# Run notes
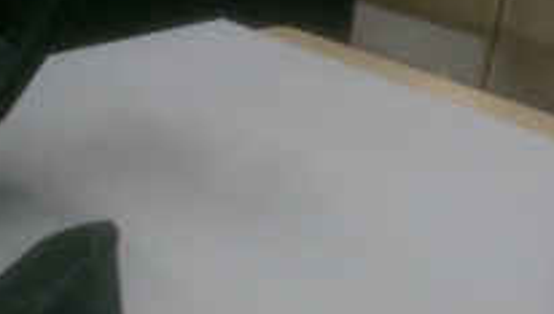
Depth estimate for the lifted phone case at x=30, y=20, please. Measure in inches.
10.5 in.
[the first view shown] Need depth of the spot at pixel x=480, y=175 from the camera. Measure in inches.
15.5 in.
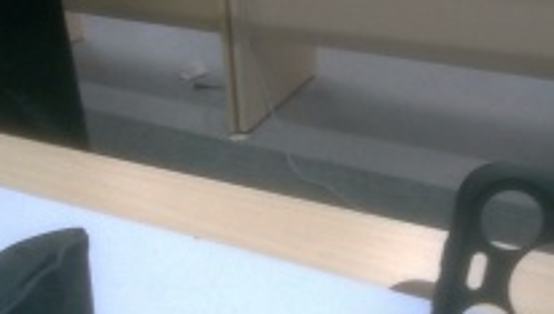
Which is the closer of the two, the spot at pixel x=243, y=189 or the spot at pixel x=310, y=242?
The spot at pixel x=310, y=242.
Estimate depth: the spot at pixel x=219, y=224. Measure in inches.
17.1 in.
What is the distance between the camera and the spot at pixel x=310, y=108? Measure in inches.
81.3 in.
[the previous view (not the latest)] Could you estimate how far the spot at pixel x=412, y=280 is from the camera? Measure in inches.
11.6 in.
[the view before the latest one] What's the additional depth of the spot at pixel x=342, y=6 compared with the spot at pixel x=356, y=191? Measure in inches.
46.6 in.
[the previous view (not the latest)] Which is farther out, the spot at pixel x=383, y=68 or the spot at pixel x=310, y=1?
The spot at pixel x=310, y=1.
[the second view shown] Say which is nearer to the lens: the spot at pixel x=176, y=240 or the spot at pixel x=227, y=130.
The spot at pixel x=176, y=240.
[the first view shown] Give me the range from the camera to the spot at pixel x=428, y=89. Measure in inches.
22.9 in.
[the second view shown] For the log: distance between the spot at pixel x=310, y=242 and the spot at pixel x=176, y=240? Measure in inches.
3.7 in.
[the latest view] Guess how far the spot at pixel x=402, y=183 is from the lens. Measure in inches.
65.6 in.
